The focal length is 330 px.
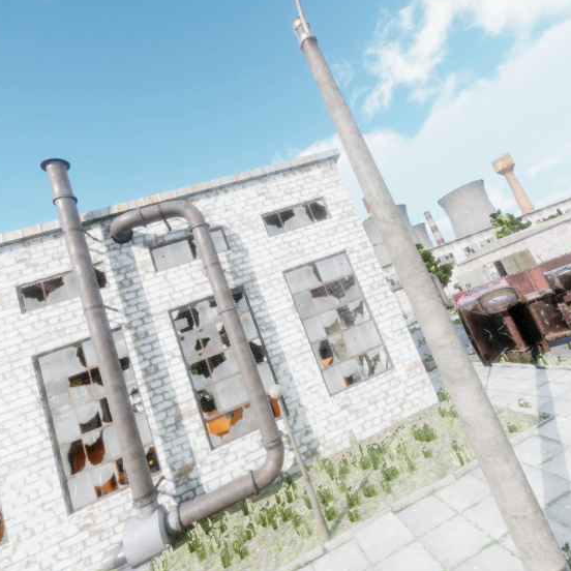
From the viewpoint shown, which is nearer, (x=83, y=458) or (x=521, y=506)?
(x=521, y=506)

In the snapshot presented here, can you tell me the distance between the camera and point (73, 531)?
10.8 metres

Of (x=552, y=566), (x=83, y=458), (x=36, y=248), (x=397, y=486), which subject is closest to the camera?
(x=552, y=566)

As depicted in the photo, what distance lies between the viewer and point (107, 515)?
432 inches

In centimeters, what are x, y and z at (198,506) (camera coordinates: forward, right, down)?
(1022, -255, 649)

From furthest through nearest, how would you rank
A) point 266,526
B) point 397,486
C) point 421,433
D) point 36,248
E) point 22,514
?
point 36,248 > point 22,514 > point 421,433 > point 266,526 > point 397,486

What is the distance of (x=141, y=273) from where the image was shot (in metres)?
12.5

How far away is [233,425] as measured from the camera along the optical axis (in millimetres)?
14411

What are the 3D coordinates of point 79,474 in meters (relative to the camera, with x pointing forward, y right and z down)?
(11.24, -6.59, 6.02)

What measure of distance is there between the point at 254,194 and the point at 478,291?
1220 centimetres

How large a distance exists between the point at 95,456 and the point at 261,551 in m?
20.1

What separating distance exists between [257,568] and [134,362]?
23.8 ft

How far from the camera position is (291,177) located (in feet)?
46.1

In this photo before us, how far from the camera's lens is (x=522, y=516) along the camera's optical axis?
12.6 feet

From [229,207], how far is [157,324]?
527 centimetres

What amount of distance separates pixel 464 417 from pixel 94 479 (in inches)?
644

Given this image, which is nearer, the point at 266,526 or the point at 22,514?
the point at 266,526

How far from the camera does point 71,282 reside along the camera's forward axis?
59.2 feet

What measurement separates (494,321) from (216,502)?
1264 cm

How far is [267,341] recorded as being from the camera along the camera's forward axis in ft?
41.3

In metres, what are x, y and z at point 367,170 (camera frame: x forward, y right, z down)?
(4.58, 1.18, -1.65)

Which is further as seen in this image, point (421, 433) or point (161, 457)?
point (161, 457)

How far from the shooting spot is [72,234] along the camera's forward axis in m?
11.3
